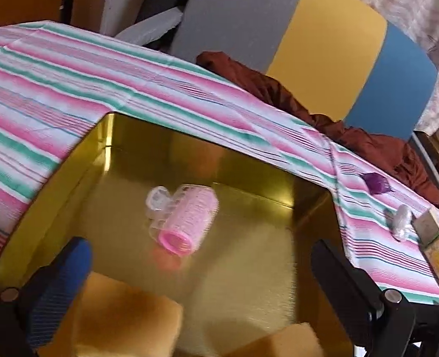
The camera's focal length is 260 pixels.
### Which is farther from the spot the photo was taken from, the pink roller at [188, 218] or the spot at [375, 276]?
The spot at [375, 276]

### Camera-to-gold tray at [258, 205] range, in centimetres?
31.1 cm

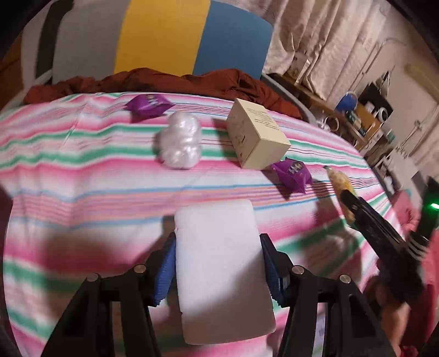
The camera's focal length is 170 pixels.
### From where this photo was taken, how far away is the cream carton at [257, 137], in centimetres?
17.6 cm

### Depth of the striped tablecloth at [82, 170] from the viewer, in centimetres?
13.6 cm

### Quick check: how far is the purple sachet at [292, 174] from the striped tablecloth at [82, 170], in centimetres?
24.5 cm

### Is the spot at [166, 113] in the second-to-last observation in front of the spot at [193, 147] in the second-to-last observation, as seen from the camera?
No

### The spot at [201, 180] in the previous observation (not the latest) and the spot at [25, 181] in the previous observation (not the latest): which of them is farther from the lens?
The spot at [201, 180] in the previous observation (not the latest)

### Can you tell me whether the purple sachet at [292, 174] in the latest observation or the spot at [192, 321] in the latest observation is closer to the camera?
The spot at [192, 321] in the latest observation

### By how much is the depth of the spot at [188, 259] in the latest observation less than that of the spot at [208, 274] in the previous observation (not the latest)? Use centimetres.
13.6 cm

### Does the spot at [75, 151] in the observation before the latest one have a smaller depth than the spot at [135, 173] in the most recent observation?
No

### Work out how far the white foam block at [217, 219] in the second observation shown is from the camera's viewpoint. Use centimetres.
11.5 cm

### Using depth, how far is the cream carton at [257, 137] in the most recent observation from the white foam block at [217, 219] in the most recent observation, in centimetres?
10.9 cm

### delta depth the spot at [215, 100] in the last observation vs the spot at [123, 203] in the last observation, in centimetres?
17.4 cm

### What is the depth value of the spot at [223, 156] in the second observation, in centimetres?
20.8 cm

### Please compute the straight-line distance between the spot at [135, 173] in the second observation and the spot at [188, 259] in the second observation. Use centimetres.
10.3 cm

